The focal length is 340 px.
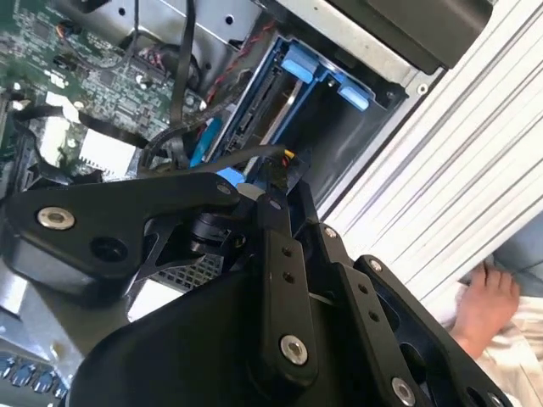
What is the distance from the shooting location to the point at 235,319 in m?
0.074

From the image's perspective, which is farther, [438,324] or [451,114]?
[451,114]

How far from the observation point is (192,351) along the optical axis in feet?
0.205

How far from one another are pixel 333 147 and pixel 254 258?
0.152 m

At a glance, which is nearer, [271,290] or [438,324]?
[271,290]

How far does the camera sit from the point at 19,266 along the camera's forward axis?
0.063m

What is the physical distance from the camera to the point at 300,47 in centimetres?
16.4

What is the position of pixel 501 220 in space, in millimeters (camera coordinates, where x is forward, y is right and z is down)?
(397, 276, 22)

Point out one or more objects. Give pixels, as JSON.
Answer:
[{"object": "disk wire", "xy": [279, 158]}]

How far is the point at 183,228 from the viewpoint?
10.4cm

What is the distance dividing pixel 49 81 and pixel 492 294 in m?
0.676

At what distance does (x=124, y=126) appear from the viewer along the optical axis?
1.044 feet

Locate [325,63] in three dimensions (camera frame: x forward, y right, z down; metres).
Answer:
(0.170, 0.028, -0.071)

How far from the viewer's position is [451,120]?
1.113 ft

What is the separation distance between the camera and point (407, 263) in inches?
17.01

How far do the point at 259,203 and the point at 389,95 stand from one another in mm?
101

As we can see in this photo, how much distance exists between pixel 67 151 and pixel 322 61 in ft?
0.923

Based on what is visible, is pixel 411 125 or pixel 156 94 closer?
pixel 156 94
